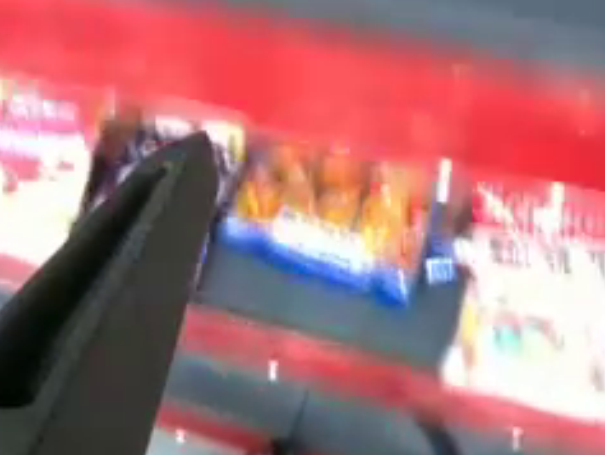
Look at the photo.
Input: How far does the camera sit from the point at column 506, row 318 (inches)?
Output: It's about 23.6 inches away.
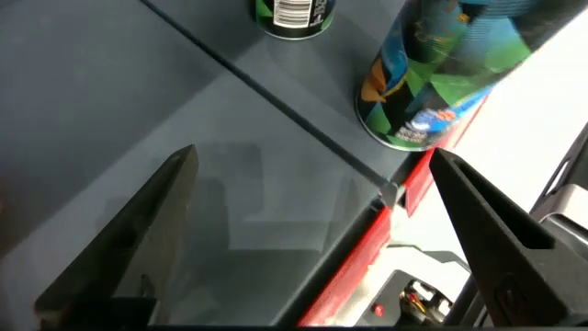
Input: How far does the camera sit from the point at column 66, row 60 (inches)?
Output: It's about 8.2 inches away.
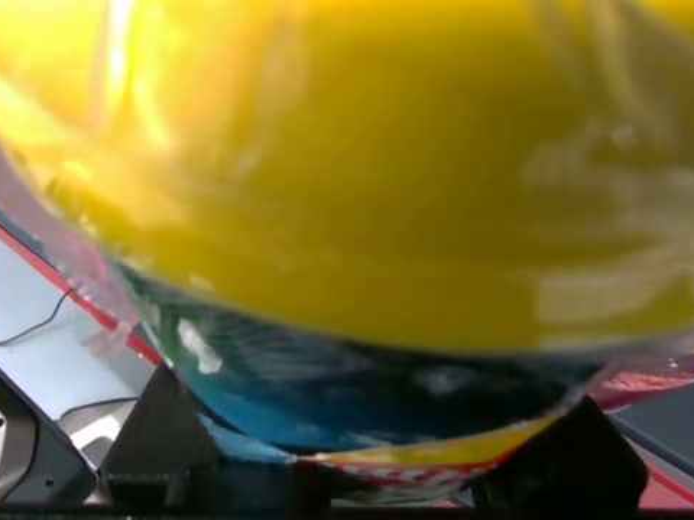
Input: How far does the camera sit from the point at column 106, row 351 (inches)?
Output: It's about 44.4 inches away.
